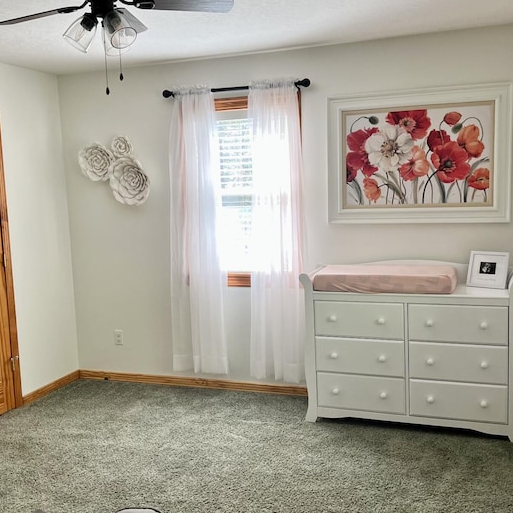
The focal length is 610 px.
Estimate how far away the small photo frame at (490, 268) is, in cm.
373.0
